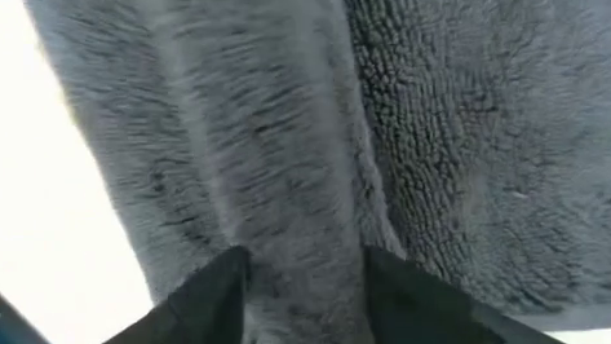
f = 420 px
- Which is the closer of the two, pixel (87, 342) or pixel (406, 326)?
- Pixel (406, 326).
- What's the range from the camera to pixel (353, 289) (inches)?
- 4.2 in.
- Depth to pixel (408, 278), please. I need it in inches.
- 3.4 in.
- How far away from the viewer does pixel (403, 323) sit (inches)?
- 3.2 in.
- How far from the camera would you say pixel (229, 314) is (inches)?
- 3.0 in.
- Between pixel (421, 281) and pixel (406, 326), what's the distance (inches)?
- 0.4 in.
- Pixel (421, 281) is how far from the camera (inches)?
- 3.3 in.
